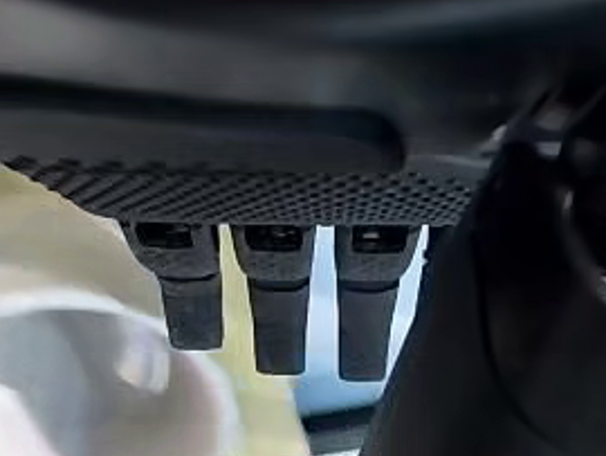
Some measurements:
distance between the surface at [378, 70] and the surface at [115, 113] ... 21 millimetres.
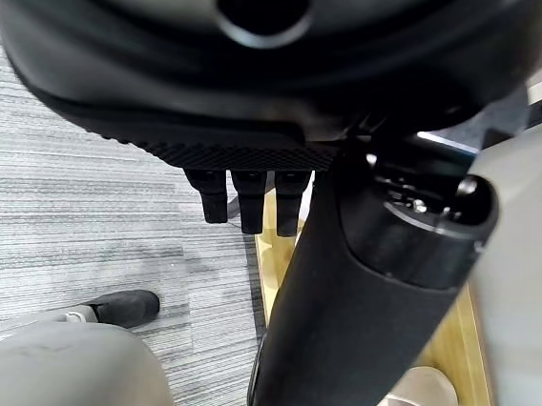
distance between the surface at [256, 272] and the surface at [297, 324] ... 597 millimetres.
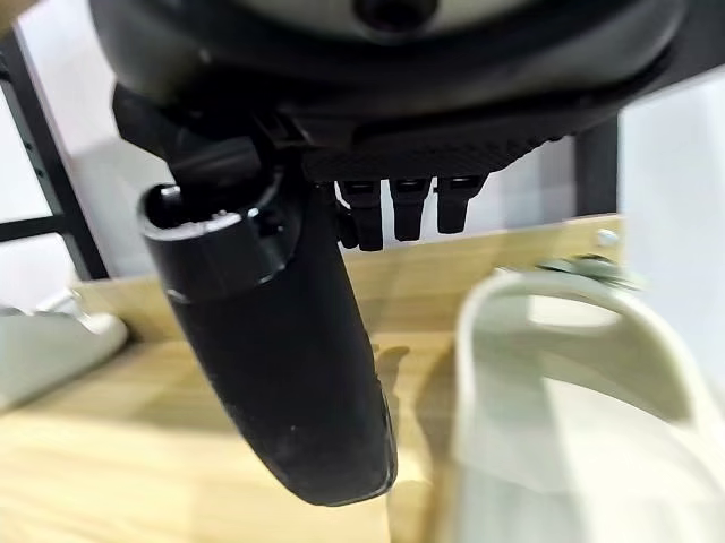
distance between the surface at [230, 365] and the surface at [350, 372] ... 23 millimetres.
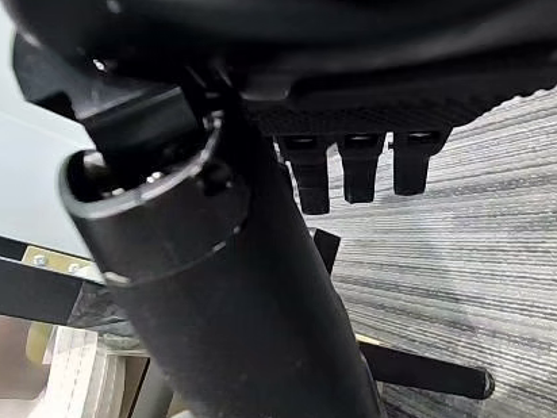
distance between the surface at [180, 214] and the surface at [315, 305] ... 30 millimetres.
